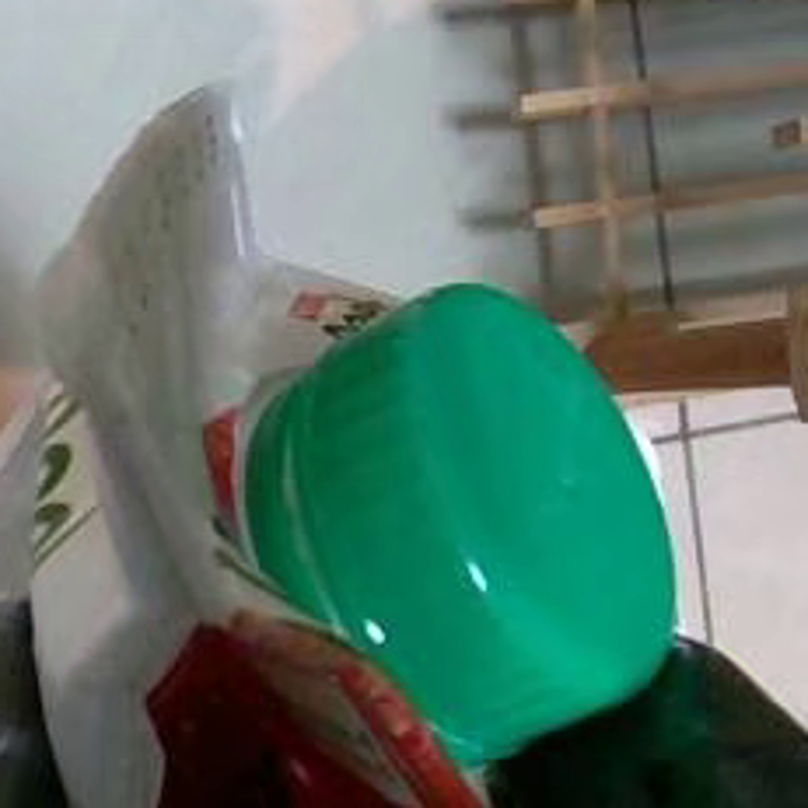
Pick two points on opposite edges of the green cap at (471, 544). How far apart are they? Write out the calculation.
Physical size: about 2.3 cm
Edge pixels: (356, 338), (570, 719)
Size in the image = sqrt((570 - 356)^2 + (719 - 338)^2) = 437 px
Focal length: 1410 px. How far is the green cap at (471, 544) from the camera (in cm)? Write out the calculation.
Depth = focal length * physical size / size in the image = 1410 * 2.3 / 437 = 7.4 cm
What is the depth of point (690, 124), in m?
0.641
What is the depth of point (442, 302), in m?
0.074
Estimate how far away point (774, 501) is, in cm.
66.5
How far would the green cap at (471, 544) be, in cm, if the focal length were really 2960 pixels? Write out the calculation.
Depth = focal length * physical size / size in the image = 2960 * 2.3 / 437 = 15.6 cm
